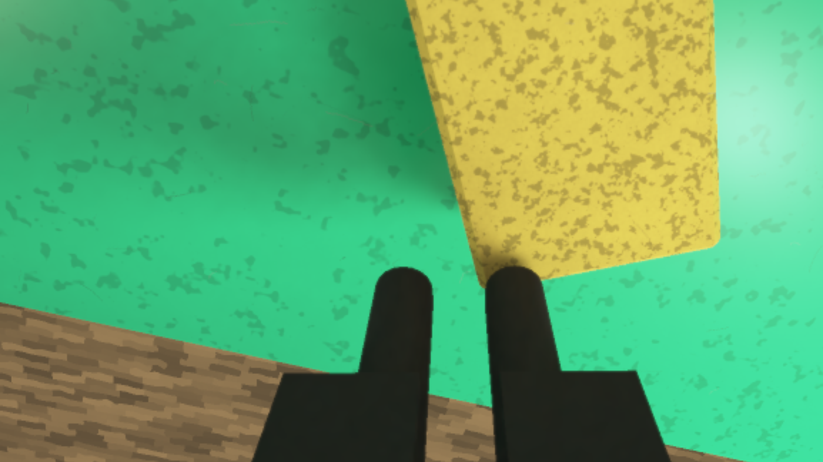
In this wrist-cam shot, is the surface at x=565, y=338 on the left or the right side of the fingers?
right
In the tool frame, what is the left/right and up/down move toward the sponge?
2.1cm right / 5.5cm up
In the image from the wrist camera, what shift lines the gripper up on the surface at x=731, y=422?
9.6cm right / 8.5cm down
